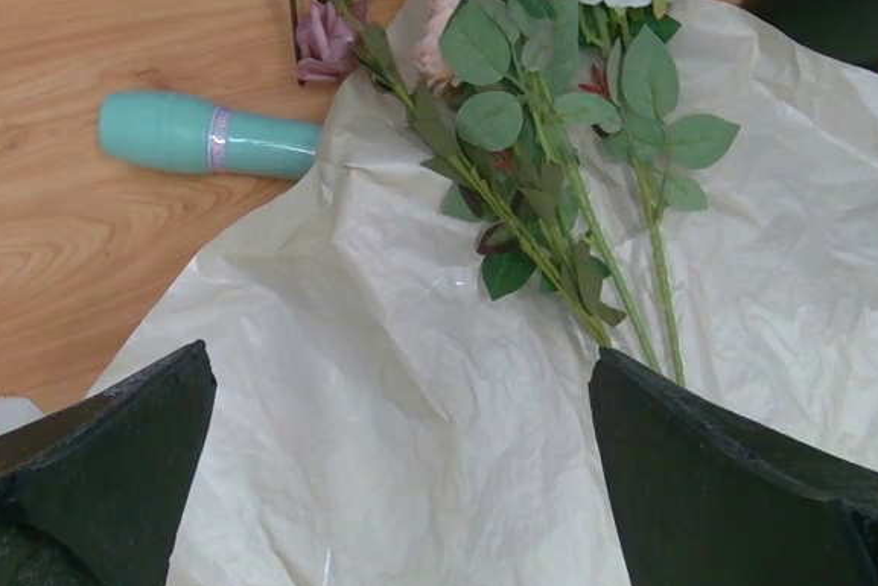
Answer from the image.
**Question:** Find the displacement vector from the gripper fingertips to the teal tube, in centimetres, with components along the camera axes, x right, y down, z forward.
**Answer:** (-12.7, -9.9, 20.4)

